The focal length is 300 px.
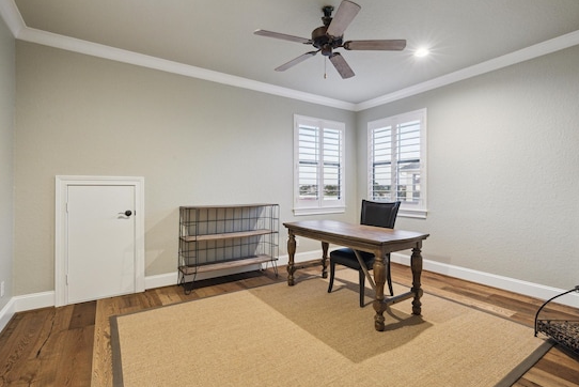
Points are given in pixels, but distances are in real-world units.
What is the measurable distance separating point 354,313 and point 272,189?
2.21m

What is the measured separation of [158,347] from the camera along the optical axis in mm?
2235

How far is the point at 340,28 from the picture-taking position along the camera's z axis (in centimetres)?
218

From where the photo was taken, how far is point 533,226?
325cm

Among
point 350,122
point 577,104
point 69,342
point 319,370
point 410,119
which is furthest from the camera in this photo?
point 350,122

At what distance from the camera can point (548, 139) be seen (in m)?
3.13

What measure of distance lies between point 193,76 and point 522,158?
13.1ft

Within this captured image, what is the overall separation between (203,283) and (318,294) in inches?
57.3

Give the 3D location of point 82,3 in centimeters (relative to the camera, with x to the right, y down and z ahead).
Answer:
(-170, -156, 246)

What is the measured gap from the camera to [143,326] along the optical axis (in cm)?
258

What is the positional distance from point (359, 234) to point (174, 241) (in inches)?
89.0

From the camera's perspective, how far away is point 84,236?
3153mm

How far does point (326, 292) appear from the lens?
11.1ft

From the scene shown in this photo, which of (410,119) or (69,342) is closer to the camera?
(69,342)

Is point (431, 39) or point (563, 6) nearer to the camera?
point (563, 6)

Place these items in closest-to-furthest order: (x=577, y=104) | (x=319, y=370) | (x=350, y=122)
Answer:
(x=319, y=370) < (x=577, y=104) < (x=350, y=122)

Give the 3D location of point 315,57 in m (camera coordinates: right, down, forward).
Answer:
(0.30, -1.55, 3.41)

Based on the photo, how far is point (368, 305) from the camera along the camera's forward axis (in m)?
3.02

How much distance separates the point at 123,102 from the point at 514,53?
439cm

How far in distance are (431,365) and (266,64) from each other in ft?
11.2

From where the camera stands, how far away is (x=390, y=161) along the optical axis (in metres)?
4.80

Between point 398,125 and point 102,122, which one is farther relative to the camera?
point 398,125

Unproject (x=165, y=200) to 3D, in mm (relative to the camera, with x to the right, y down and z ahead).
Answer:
(-1492, 82, 3619)
